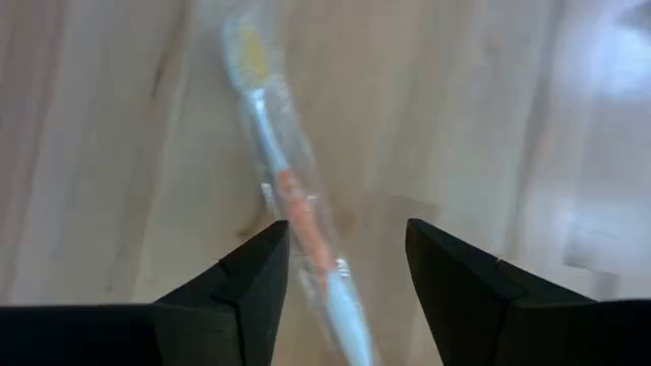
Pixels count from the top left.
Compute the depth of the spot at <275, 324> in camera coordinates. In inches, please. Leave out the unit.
3.4
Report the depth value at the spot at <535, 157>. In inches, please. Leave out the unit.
7.1
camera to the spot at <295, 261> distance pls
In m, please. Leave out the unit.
0.154
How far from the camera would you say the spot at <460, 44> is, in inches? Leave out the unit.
6.6
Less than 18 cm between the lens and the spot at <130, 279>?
Yep
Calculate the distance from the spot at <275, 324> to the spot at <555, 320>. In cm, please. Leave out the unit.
6.3
